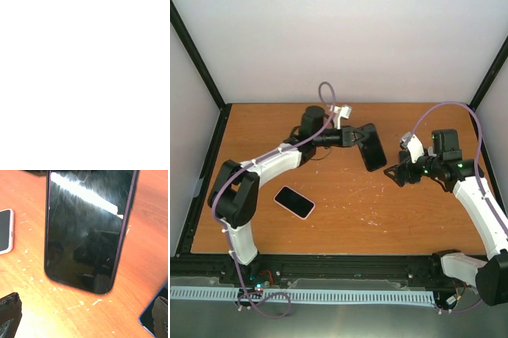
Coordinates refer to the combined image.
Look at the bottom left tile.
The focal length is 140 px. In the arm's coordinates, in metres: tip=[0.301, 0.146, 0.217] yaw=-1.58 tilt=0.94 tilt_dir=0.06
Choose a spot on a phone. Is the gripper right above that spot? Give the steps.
Phone: at (86, 229)
Going straight down, the gripper lands at: (98, 313)
Gap right in the picture ≈ -0.002 m
Gap up in the picture ≈ 0.059 m
Picture right, in the arm's axes = (cos(yaw), sin(yaw)) = (cos(-1.58), sin(-1.58)) = (-0.009, -1.000)
Picture up, in the arm's axes = (-sin(yaw), cos(yaw)) = (1.000, -0.009)
Move = gap right × picture right + gap up × picture up = -0.002 × (-0.009, -1.000) + 0.059 × (1.000, -0.009) = (0.059, 0.001) m
New position = tip + move = (0.301, 0.146) + (0.059, 0.001) = (0.360, 0.147) m
Length of the move = √(0.059² + 0.001²) = 0.059 m
Lined up (within 0.02 m)? 0.059 ≥ 0.02, so no
